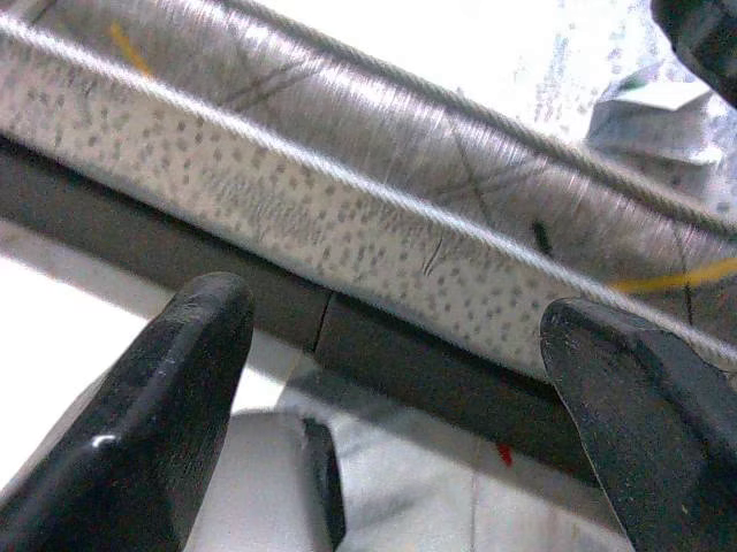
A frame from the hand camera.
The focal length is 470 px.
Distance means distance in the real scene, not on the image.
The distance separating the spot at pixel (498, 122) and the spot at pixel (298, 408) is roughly 0.405 m.
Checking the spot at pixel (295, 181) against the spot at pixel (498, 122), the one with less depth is the spot at pixel (498, 122).
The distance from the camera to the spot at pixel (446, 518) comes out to 0.529 m.
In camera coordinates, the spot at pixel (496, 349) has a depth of 0.401 m.
